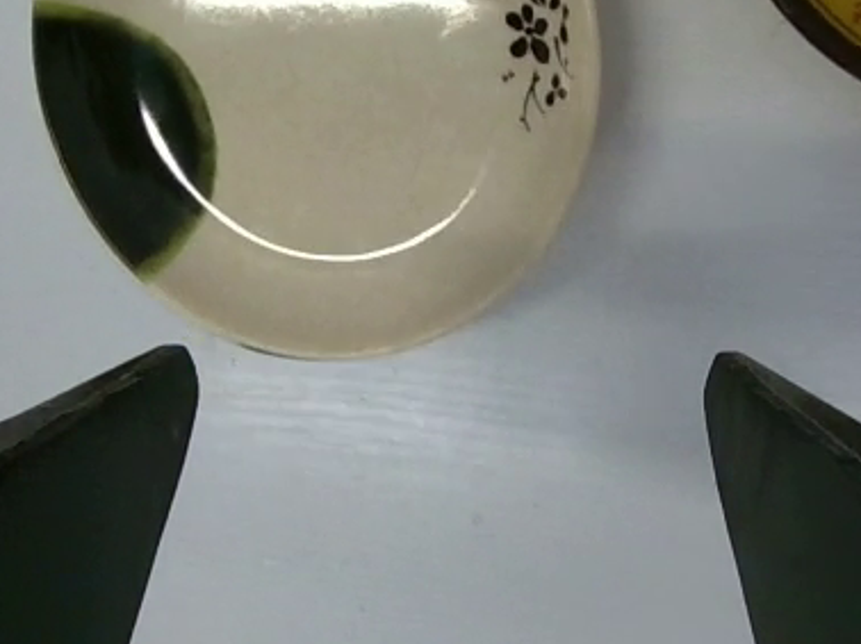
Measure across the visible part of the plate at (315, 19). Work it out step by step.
Real size ≈ 15.1 cm
Edge pixels: (35, 46), (597, 46)
Size in pixels = 597 − 35 = 562 px
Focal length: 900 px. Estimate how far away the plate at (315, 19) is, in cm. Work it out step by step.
Distance = focal length × real size / size in pixels = 900 × 15.1 / 562 = 24.2 cm
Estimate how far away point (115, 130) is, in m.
0.250
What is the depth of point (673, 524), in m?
0.255
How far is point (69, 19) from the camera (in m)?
0.241
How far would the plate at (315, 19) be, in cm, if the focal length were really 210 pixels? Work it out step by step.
Distance = focal length × real size / size in pixels = 210 × 15.1 / 562 = 5.6 cm
